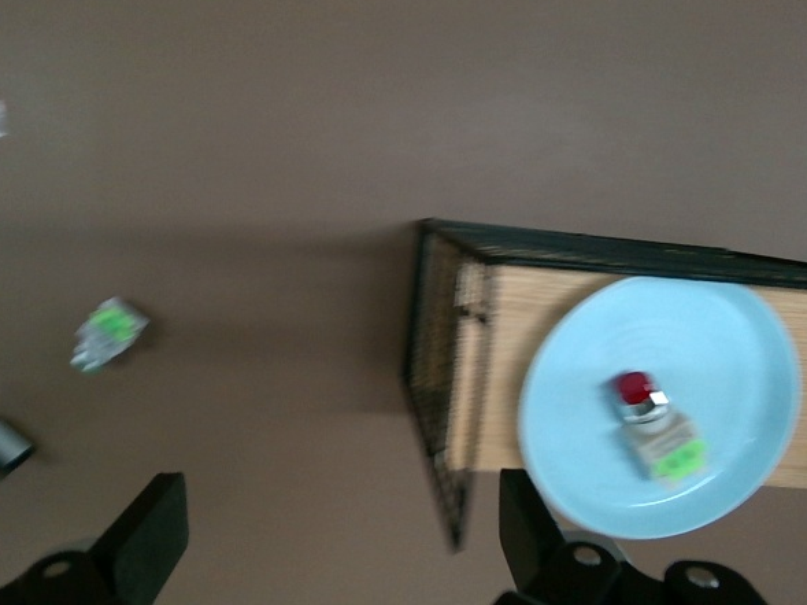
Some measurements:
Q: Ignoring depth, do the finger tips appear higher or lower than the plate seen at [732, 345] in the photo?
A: lower
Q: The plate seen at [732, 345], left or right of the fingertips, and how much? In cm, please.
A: right by 24.5
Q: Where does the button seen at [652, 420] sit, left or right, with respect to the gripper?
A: right
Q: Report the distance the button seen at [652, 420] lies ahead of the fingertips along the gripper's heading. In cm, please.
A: 18.2
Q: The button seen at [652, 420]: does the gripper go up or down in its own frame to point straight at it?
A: down
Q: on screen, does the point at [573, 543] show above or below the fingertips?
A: below
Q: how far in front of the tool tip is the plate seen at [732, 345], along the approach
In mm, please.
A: 187
